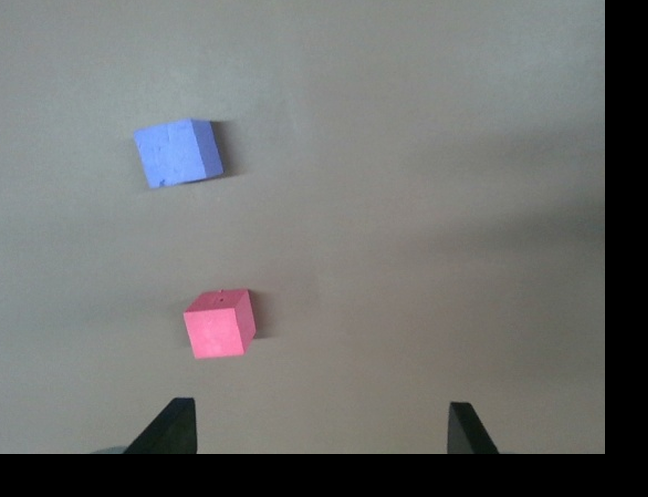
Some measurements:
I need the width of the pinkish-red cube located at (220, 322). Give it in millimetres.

About 84 mm.

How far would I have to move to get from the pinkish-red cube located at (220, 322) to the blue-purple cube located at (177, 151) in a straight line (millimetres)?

About 189 mm.

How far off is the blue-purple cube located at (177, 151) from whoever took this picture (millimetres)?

About 429 mm.

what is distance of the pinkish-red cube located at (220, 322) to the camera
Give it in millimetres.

About 485 mm.

